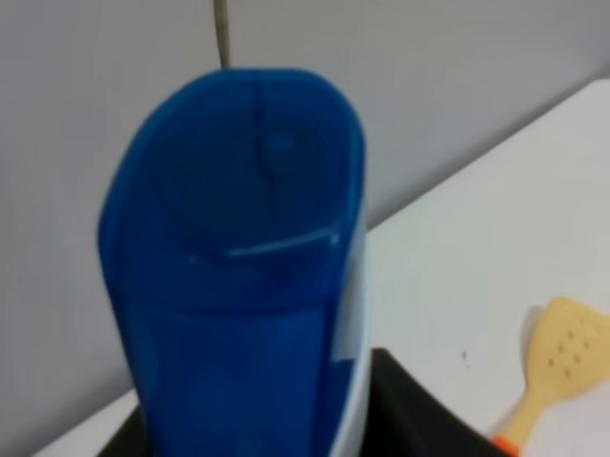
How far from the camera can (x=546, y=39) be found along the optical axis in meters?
0.395

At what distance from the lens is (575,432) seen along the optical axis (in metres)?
0.295

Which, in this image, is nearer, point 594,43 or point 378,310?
point 378,310

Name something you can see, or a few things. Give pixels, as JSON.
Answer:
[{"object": "blue cap", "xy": [239, 248]}]

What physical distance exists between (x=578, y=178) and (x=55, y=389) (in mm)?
359

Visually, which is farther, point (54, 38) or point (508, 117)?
point (508, 117)

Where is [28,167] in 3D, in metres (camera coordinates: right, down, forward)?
(-0.108, -0.022, 0.228)

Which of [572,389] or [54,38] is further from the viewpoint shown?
[572,389]

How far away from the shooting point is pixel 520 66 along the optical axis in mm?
393

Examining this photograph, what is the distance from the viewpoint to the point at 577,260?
0.364 meters

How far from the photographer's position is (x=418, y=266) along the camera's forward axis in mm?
361

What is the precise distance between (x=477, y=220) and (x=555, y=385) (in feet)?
0.383

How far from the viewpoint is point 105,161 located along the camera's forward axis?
0.807 ft

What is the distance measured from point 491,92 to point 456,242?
0.343ft

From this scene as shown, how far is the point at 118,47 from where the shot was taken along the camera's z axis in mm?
211

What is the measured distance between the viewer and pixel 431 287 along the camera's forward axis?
1.153 feet

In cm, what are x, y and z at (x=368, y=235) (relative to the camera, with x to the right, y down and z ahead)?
(4.1, 0.7, 37.7)

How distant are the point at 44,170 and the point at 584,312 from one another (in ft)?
0.963
